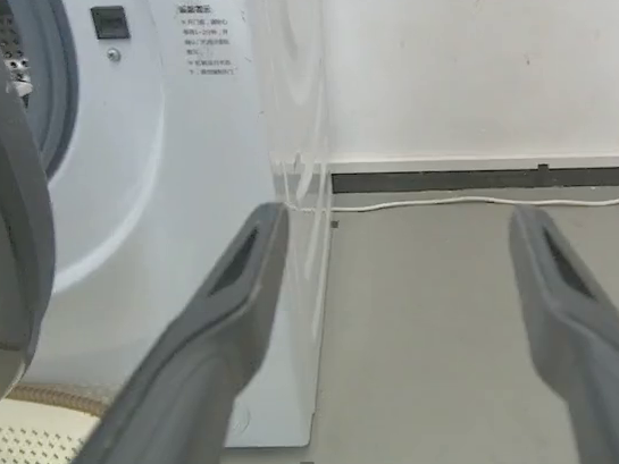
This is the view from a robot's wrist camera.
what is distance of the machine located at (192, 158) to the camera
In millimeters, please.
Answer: 414mm.
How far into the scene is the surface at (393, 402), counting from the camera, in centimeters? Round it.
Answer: 69cm.
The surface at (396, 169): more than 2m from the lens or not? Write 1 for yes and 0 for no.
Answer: 0
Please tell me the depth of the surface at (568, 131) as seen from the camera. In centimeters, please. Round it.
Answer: 94cm.
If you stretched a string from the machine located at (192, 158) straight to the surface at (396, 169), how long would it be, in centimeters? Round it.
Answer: 65cm.
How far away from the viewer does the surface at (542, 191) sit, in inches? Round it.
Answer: 39in.
